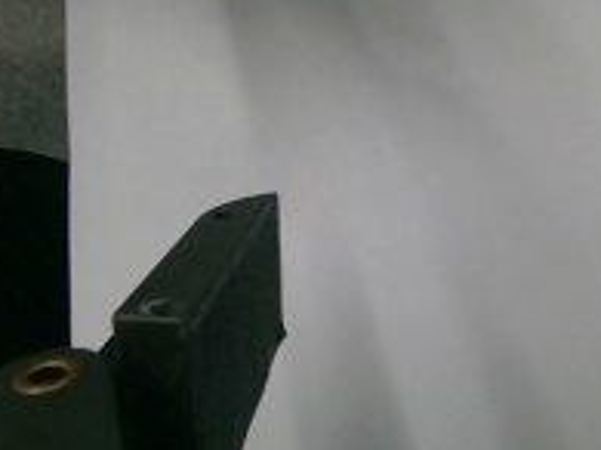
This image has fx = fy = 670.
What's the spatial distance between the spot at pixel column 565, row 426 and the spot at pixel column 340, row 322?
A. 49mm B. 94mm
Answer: A. 49mm
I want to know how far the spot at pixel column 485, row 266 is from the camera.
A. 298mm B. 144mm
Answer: B. 144mm
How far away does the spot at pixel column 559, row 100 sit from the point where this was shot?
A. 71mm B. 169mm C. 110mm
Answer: B. 169mm
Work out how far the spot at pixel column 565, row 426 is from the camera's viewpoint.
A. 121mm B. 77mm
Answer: A. 121mm
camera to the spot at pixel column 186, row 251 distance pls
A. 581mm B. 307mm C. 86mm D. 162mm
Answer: C. 86mm
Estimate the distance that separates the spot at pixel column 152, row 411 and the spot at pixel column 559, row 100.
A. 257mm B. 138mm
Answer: B. 138mm
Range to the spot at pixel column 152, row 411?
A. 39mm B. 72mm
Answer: B. 72mm
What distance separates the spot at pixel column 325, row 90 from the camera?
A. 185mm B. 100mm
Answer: A. 185mm
